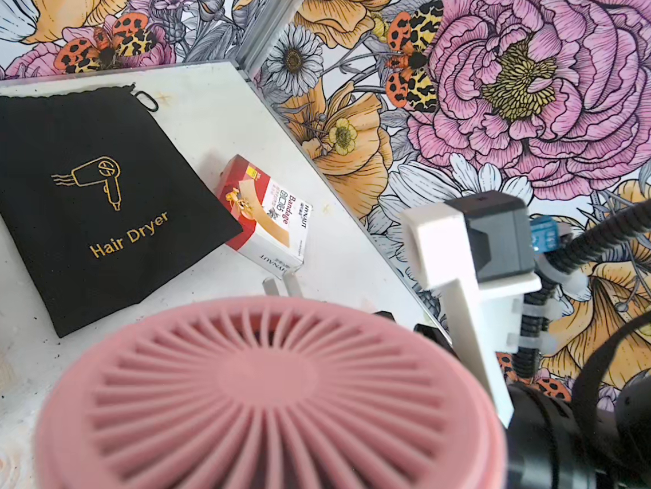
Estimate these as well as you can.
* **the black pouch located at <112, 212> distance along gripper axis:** 31.8 centimetres
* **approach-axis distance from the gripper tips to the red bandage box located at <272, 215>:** 39.6 centimetres
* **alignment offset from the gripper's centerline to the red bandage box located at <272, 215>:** 0.3 centimetres right / 14.1 centimetres down
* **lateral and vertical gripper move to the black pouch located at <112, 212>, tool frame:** 17.3 centimetres left / 9.9 centimetres down
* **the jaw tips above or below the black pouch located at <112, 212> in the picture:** below
